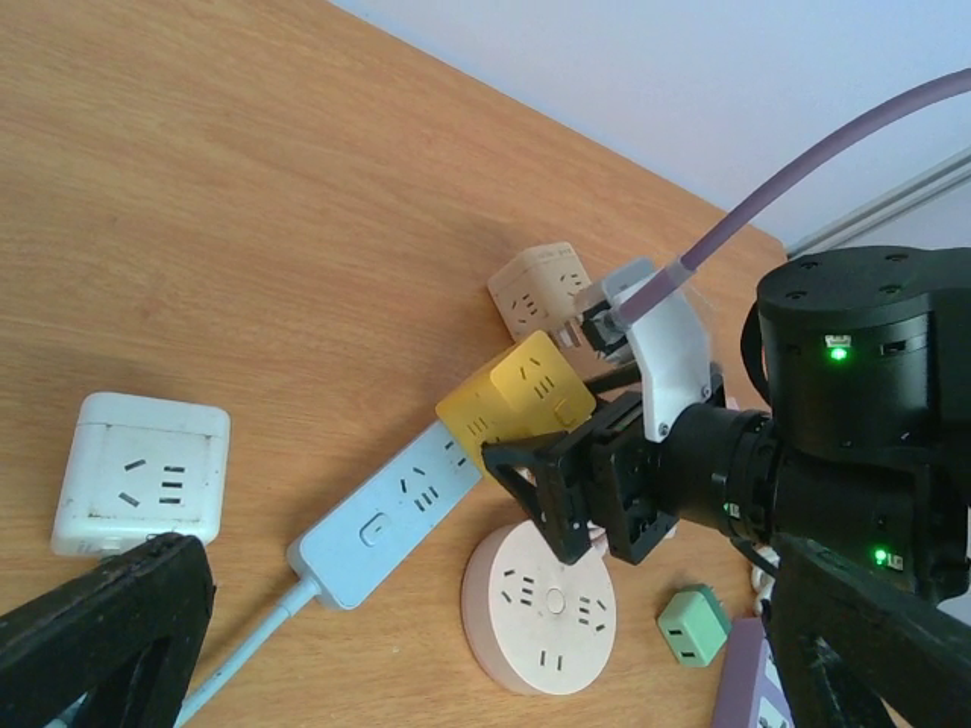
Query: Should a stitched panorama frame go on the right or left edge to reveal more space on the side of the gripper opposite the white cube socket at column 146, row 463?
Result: Right.
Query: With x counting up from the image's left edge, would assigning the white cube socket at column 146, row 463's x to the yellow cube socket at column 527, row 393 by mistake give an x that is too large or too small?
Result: Too small.
